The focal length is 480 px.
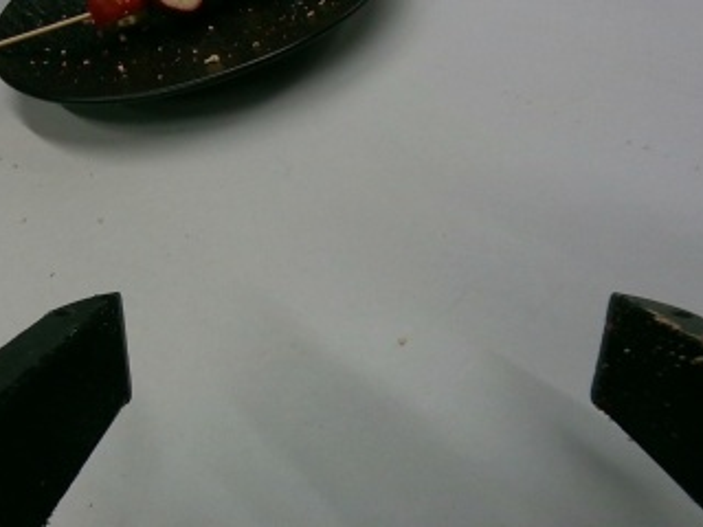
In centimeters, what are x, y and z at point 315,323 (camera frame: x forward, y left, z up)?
(13.5, 1.0, -1.7)

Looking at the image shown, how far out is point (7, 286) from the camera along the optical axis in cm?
15.7

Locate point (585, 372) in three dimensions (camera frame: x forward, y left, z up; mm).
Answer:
(119, -56, -26)

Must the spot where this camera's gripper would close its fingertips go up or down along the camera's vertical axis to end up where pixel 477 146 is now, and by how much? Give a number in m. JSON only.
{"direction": "up", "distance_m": 0.047}

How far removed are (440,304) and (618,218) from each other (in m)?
0.059

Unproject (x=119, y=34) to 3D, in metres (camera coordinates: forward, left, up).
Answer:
(0.232, 0.117, 0.116)

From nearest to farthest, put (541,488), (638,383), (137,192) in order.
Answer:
(638,383) < (541,488) < (137,192)

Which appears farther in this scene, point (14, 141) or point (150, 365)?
point (14, 141)

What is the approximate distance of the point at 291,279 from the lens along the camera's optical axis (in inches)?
5.70

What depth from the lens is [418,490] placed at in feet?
0.351

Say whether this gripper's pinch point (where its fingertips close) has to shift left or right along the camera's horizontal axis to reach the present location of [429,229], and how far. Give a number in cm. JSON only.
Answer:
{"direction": "right", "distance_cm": 2.4}

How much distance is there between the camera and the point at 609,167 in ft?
0.512

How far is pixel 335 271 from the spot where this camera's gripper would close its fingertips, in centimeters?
3.3

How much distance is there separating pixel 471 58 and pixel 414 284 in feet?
0.372

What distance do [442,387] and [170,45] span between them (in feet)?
0.653

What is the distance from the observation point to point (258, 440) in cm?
11.7

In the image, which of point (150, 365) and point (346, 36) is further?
point (346, 36)

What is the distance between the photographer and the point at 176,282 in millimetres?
149

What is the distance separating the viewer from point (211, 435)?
11.9cm

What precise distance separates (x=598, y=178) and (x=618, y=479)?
0.294ft

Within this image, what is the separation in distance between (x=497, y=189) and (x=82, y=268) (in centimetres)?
14.1

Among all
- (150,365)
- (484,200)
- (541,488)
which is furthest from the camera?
(484,200)

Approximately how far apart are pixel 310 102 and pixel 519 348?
0.128 metres

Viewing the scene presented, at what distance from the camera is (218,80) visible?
0.582ft

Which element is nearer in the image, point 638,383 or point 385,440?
point 638,383

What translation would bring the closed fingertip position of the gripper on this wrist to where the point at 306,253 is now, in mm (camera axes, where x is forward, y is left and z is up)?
(37, 15, 10)

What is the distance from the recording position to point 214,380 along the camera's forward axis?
0.128 meters
